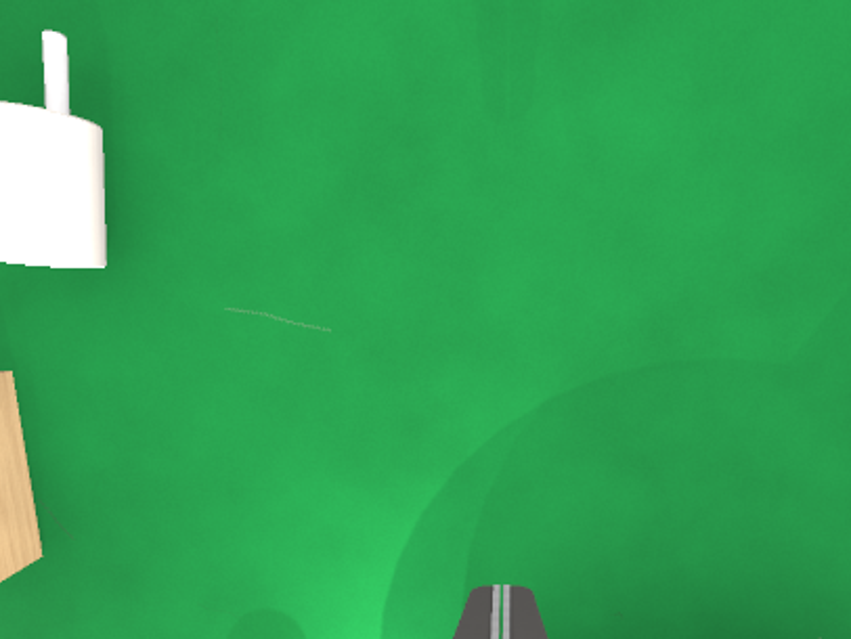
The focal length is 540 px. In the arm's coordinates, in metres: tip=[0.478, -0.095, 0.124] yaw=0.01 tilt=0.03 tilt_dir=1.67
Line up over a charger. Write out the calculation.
Charger: pixel (15, 168)
Going straight down, the gripper lands at: (504, 488)
Gap right in the picture: about -0.108 m
Gap up in the picture: about 0.084 m
Picture right, in the arm's axes = (cos(yaw), sin(yaw)) = (cos(0.01), sin(0.01)) = (1.000, 0.010)
Picture up, in the arm's axes = (-sin(yaw), cos(yaw)) = (-0.010, 1.000)
Move = gap right * picture right + gap up * picture up = -0.108 * (1.000, 0.010) + 0.084 * (-0.010, 1.000) = (-0.109, 0.083) m
Goal = tip + move = (0.478, -0.095) + (-0.109, 0.083) = (0.369, -0.012) m
Distance to move = sqrt((-0.109)^2 + 0.083^2) = 0.137 m
Lined up already (within 0.02 m)? 0.137 >= 0.02, so no
